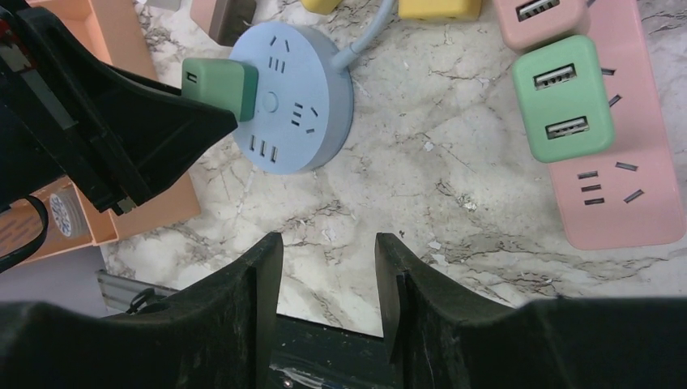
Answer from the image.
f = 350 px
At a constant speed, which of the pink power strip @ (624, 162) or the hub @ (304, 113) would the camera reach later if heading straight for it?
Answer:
The hub.
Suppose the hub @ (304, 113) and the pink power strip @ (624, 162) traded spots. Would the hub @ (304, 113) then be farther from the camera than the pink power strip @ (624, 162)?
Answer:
No.
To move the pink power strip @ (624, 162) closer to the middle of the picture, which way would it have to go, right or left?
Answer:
Left.
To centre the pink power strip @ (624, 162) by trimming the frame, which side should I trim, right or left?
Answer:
Left.
